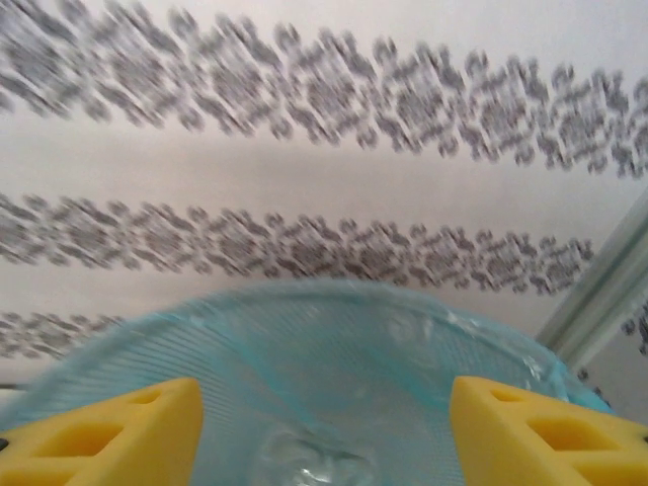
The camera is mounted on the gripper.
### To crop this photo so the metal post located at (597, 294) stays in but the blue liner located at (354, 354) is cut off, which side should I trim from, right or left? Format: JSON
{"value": "left"}

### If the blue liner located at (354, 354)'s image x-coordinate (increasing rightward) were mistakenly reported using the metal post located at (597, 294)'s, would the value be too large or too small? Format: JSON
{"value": "too large"}

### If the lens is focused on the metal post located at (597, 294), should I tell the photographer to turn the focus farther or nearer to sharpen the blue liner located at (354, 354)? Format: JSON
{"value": "nearer"}

